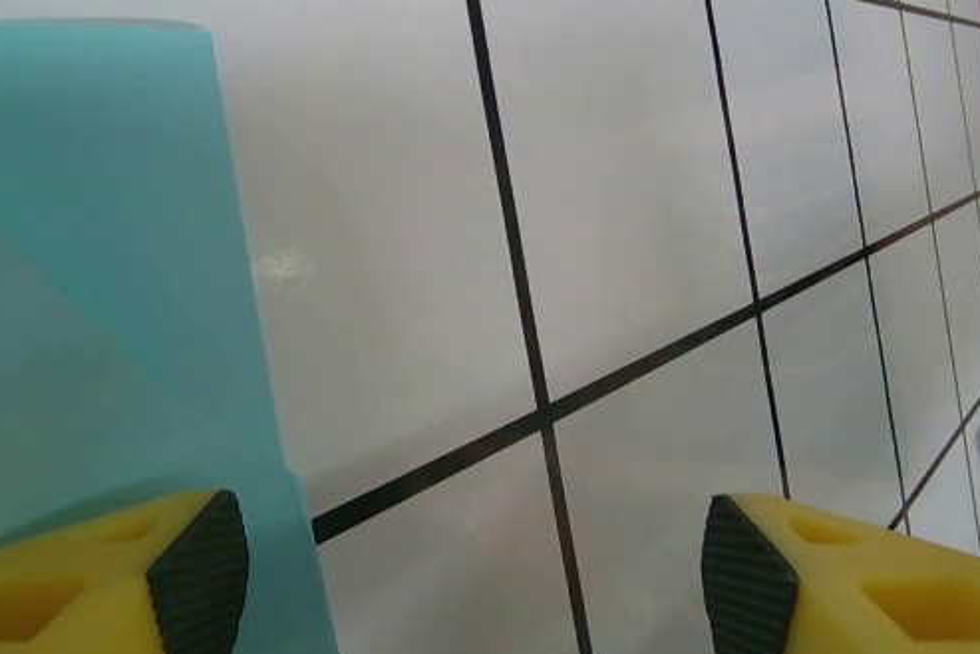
<question>The turquoise paper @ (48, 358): offset from the fingertips, in the hand frame? Reply in plain English.</question>
<answer>Shift 49 mm to the left, 20 mm up and 6 mm forward.</answer>
